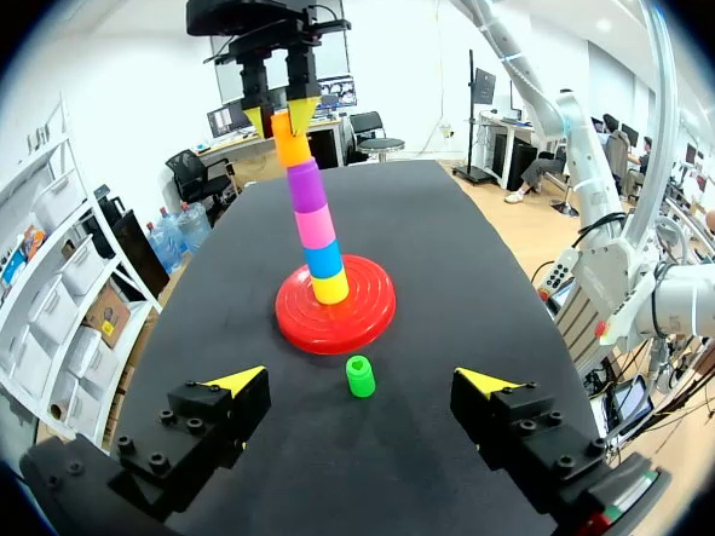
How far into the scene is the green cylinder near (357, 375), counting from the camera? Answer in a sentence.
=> The green cylinder near (357, 375) lies at roughly 22.6 cm from the camera.
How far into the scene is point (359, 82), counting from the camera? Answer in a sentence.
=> Point (359, 82) lies at roughly 250.4 cm from the camera.
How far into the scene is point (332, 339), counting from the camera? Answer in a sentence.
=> Point (332, 339) lies at roughly 29.6 cm from the camera.
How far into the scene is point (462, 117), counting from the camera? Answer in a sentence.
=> Point (462, 117) lies at roughly 278.4 cm from the camera.
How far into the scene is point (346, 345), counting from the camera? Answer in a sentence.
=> Point (346, 345) lies at roughly 29.8 cm from the camera.
